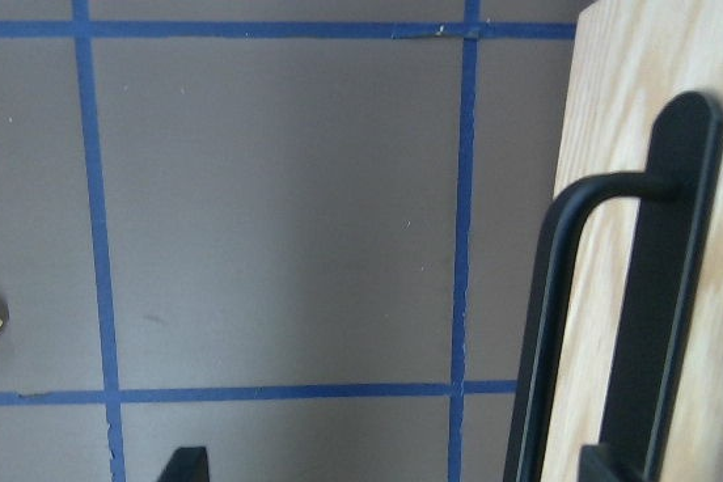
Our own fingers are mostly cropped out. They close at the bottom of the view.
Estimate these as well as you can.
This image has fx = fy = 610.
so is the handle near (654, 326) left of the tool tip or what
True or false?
false

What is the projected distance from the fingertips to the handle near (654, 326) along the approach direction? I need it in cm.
About 3.3 cm along the axis.

